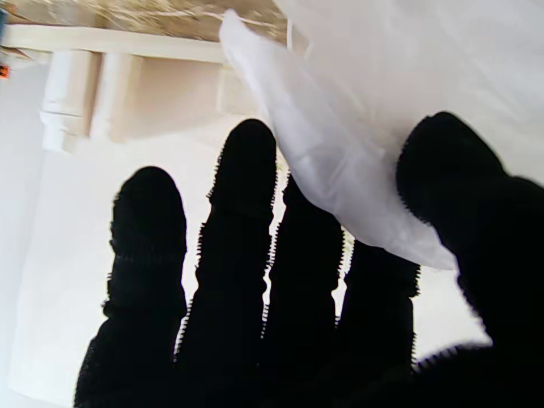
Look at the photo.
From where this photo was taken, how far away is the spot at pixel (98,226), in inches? 22.0 in
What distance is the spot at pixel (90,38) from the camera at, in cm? 50.8 cm
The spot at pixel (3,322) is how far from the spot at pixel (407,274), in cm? 78.5 cm
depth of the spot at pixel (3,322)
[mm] 611 mm
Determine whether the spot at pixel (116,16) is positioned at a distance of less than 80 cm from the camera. yes
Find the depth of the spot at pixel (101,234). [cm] 55.7 cm
